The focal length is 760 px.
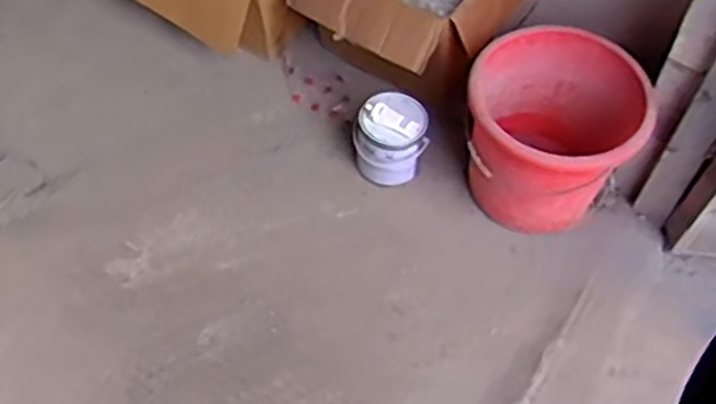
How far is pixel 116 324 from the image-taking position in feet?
5.193

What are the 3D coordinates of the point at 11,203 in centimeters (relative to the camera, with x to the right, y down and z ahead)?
(-82.6, 0.5, 180.1)

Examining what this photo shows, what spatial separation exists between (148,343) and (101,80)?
83.6 cm

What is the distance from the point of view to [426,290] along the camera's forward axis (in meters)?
1.680

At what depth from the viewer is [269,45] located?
2029 mm

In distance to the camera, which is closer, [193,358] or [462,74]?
[193,358]

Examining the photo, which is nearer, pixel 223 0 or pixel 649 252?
pixel 649 252

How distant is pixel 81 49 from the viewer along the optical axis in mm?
2107

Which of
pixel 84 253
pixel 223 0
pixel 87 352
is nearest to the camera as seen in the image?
pixel 87 352

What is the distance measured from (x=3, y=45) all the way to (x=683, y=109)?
5.691ft

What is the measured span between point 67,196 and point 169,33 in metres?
0.587

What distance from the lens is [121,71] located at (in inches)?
82.13

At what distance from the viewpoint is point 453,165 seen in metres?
1.878

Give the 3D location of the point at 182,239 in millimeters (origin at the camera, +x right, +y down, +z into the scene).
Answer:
(-402, 86, 1736)

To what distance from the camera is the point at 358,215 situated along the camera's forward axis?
1.745m

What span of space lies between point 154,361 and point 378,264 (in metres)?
0.520

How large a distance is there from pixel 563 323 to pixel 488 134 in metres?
0.441

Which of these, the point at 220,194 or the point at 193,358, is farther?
the point at 220,194

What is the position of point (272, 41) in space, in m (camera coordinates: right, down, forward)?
(-0.229, -0.428, 2.013)

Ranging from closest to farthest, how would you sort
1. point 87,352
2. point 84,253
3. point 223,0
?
point 87,352
point 84,253
point 223,0

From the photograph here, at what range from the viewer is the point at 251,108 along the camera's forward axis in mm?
2009

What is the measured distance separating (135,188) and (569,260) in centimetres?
105.0

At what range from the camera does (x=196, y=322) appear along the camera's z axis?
5.223 feet
